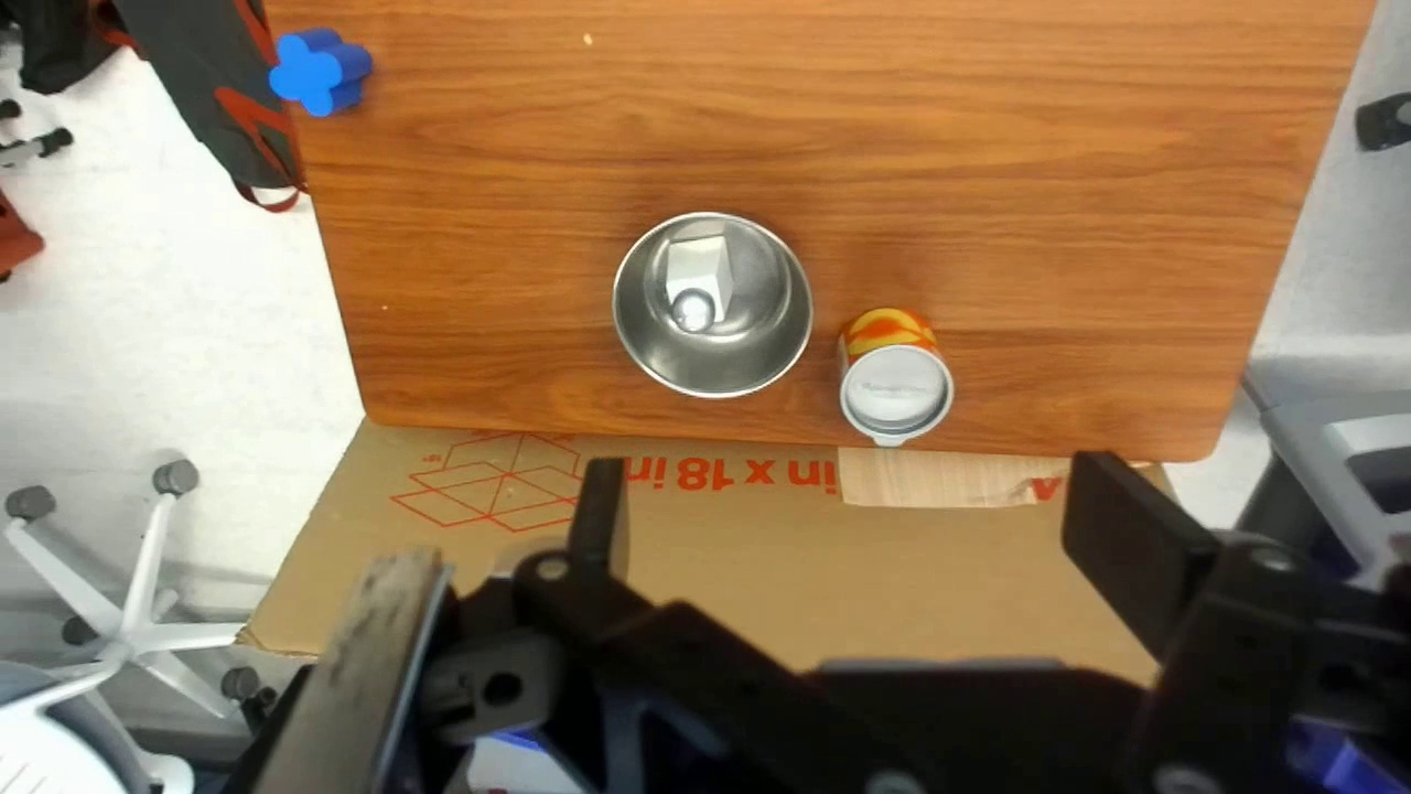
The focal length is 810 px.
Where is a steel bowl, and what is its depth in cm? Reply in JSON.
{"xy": [712, 369], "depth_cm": 52.4}
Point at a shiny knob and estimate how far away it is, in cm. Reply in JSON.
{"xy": [692, 311], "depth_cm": 44.7}
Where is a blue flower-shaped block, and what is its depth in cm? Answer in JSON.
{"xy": [318, 71], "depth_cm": 43.5}
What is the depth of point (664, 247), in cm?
50.4
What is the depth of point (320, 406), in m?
1.42
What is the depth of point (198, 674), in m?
1.68
